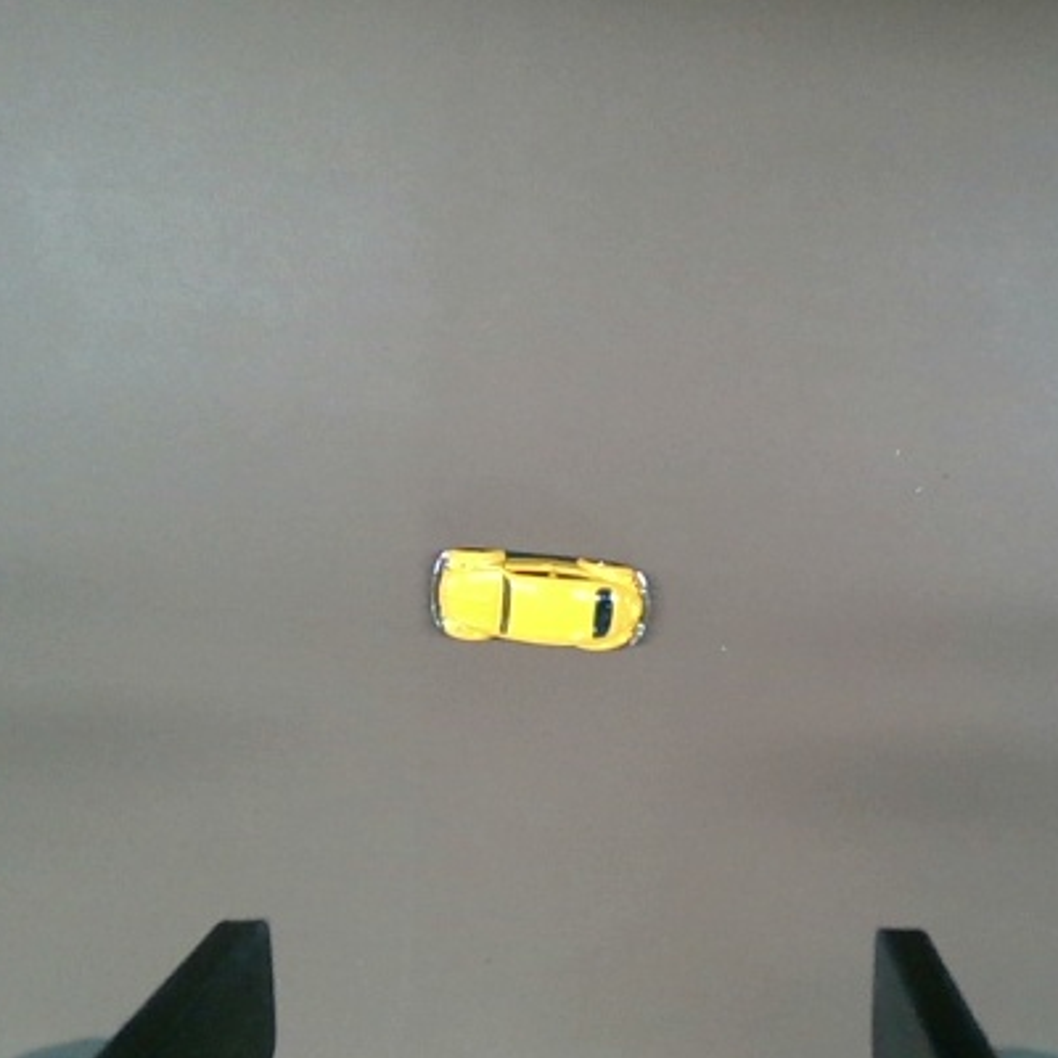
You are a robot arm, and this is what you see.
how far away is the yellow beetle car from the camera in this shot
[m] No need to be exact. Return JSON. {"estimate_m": 0.52}
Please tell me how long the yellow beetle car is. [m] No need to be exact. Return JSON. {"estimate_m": 0.11}
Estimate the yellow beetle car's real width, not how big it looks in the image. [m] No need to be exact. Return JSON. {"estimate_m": 0.04}
